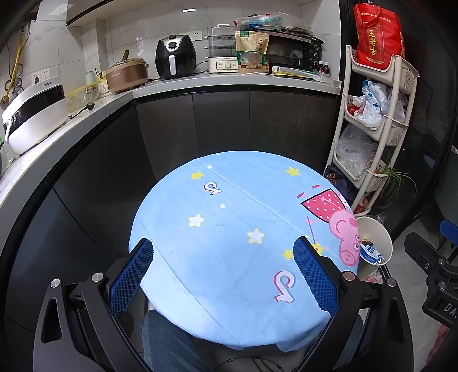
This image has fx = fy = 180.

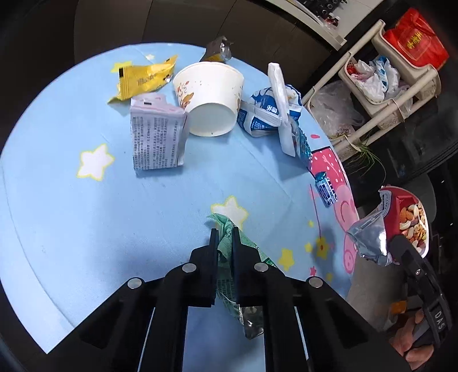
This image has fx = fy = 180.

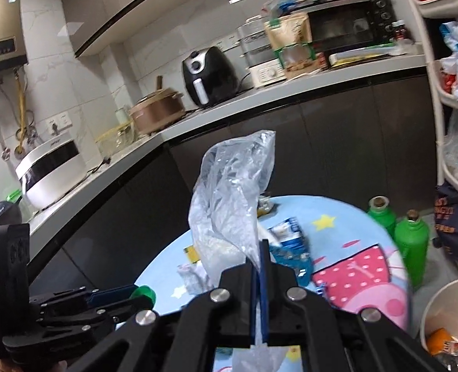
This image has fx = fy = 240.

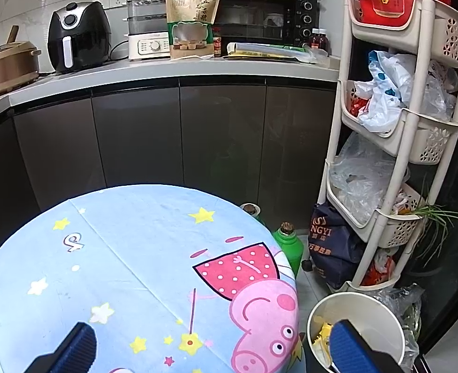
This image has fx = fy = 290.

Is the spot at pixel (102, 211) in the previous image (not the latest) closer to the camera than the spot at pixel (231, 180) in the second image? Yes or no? no
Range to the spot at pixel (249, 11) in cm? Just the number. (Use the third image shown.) 117.6
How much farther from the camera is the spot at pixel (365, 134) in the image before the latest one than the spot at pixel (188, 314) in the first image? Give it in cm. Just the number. 59.8
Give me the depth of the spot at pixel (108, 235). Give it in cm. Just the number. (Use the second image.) 11.2
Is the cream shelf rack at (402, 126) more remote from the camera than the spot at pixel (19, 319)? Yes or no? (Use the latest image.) yes
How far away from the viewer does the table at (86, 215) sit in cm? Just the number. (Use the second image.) 10.9
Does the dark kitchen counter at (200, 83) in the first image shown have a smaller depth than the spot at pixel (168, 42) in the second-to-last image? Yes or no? yes
